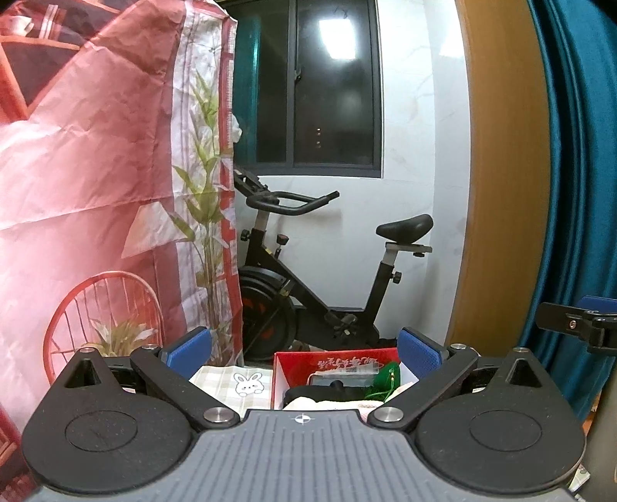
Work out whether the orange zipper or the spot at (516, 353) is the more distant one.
not in view
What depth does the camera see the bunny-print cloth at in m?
0.672 m
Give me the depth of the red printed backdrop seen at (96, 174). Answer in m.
0.473 m
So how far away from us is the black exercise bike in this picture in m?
1.308 m
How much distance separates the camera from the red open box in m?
0.609 m
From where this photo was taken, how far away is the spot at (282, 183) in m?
1.495 m
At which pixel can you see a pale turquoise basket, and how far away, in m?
not in this picture
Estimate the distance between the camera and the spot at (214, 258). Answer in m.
1.028 m
